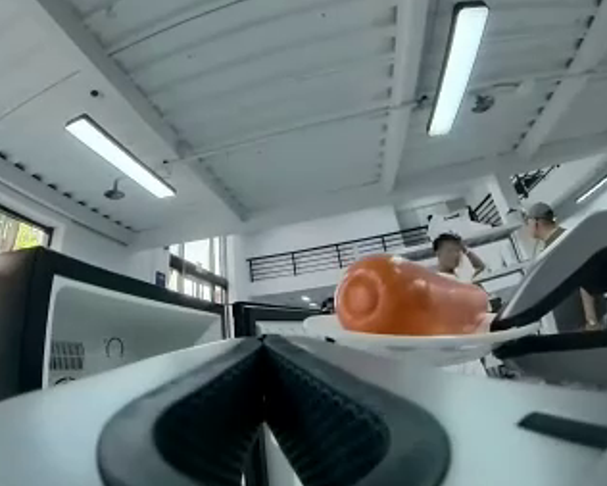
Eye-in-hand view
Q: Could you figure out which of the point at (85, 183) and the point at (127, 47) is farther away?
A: the point at (85, 183)
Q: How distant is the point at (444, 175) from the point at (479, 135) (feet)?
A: About 2.1 feet.
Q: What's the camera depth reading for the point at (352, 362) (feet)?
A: The camera is 0.3 feet from the point at (352, 362).
